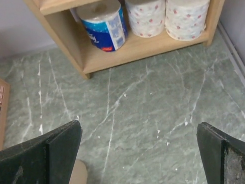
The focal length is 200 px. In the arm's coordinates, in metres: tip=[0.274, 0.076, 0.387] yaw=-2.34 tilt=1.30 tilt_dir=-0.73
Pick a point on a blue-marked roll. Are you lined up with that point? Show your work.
Blue-marked roll: pixel (101, 17)
Spot straight below the gripper: (164, 170)
Error right in the image: about -0.134 m
Error up in the image: about 0.334 m
Image right, in the arm's axes = (cos(yaw), sin(yaw)) = (cos(-2.34), sin(-2.34)) = (-0.696, -0.718)
Image up, in the arm's axes = (-sin(yaw), cos(yaw)) = (0.718, -0.696)
Move = error right * image right + error up * image up = -0.134 * (-0.696, -0.718) + 0.334 * (0.718, -0.696) = (0.333, -0.136) m
New position = tip + move = (0.274, 0.076) + (0.333, -0.136) = (0.607, -0.060) m
Length of the move = sqrt(0.333^2 + (-0.136)^2) = 0.360 m
Lined up (within 0.02 m)? 0.360 >= 0.02, so no
